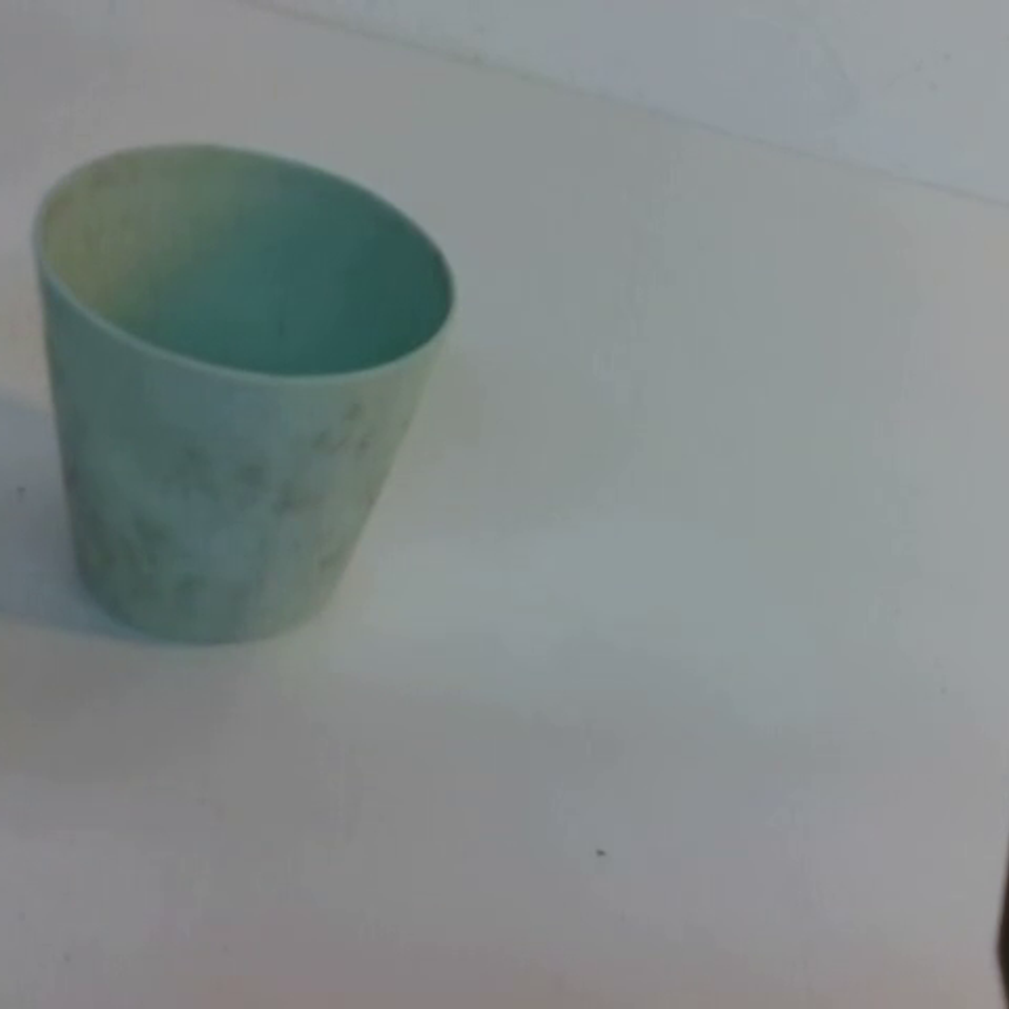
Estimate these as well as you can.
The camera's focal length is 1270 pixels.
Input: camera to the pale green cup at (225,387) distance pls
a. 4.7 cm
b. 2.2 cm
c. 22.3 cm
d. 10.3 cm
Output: c
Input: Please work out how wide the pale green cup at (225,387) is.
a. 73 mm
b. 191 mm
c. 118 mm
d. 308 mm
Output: a
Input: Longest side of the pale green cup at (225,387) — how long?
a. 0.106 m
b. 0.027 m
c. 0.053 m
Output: a
